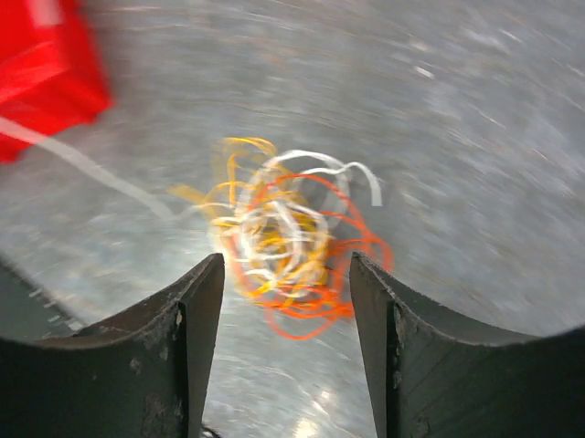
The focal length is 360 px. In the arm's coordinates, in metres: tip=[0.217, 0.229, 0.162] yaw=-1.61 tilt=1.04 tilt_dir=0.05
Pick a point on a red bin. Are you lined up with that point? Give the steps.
Red bin: pixel (53, 90)
Spot straight below the gripper: (313, 268)
Offset right in the image ~ -0.200 m
Offset up in the image ~ 0.142 m
Image right, in the arm's axes = (cos(yaw), sin(yaw)) = (cos(-1.61), sin(-1.61)) = (-0.039, -0.999)
Image up, in the arm's axes = (-sin(yaw), cos(yaw)) = (0.999, -0.039)
Move = offset right * image right + offset up * image up = -0.200 * (-0.039, -0.999) + 0.142 * (0.999, -0.039) = (0.150, 0.194) m
Target = tip + move = (0.217, 0.229) + (0.150, 0.194) = (0.367, 0.423) m
Length of the move = sqrt(0.150**2 + 0.194**2) = 0.245 m
Lined up (within 0.02 m)? 0.245 >= 0.02, so no
